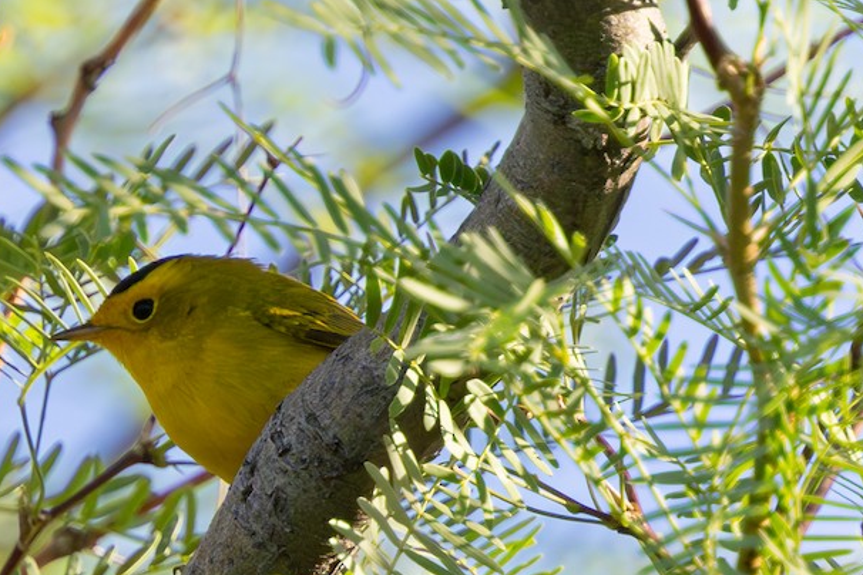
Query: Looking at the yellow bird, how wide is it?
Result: 4.8 cm
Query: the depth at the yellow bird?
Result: 57.2 cm
